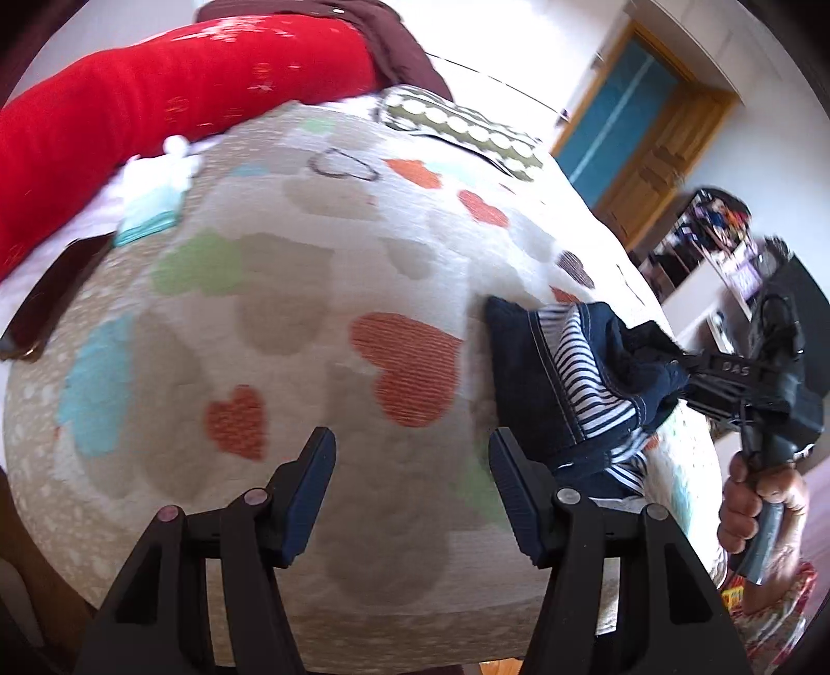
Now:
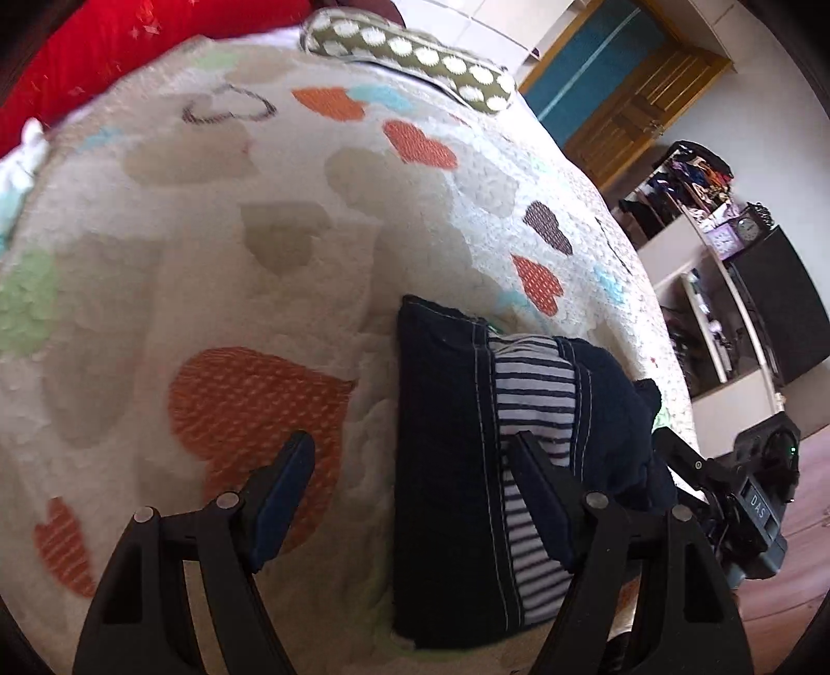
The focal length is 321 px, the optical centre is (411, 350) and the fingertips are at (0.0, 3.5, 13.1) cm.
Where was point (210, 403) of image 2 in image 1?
[379, 339]
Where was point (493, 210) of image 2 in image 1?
[536, 257]
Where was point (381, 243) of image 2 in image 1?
[469, 271]
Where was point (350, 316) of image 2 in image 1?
[457, 307]
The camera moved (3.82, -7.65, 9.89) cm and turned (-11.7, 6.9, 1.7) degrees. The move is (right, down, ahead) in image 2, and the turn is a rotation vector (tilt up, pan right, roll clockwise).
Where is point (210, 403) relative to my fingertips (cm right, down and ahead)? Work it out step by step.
In image 1: (379, 339)
Lens distortion: too large to triangulate
Depth by eye ≈ 12.1 cm
Right of the camera ≈ -9.0 cm
Down from the camera ≈ 2.4 cm
Offset = (right, down, depth) − fingertips = (-9.0, 2.4, 12.1) − (0.0, 3.5, 13.1) = (-9.0, -1.1, -1.0) cm
Between the fingers? no
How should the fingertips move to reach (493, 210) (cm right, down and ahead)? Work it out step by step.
In image 1: (536, 257)
Lens distortion: small
Corrected for the turn = (536, 257) rotated by (11.7, -6.9, -1.7) degrees = (498, 182)
Parallax in y = 182 − 210 = -28 px
Pixels from centre = 182 − 350 = -168 px
Depth = (focal length × move down − pixels from centre × move ahead) ÷ parallax = (321 × (-7.65) − (-168) × 9.89) ÷ (-28) = (-2455.65 − (-1661.52)) ÷ (-28) = -794.13 ÷ (-28) = 28.4 cm
Right of the camera ≈ 7.9 cm
Down from the camera ≈ -13.6 cm
Offset = (right, down, depth) − fingertips = (7.9, -13.6, 28.4) − (0.0, 3.5, 13.1) = (7.9, -17.1, 15.3) cm
Between the fingers? no
